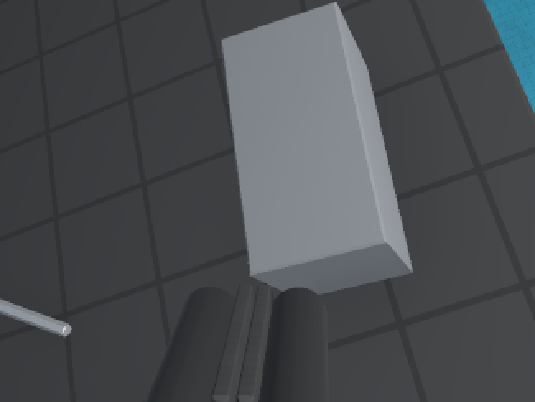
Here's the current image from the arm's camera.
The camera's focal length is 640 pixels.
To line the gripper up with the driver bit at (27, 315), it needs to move 0.110 metres left.
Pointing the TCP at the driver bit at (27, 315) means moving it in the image down.
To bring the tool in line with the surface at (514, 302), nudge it right.
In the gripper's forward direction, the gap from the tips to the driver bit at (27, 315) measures 0.139 metres.
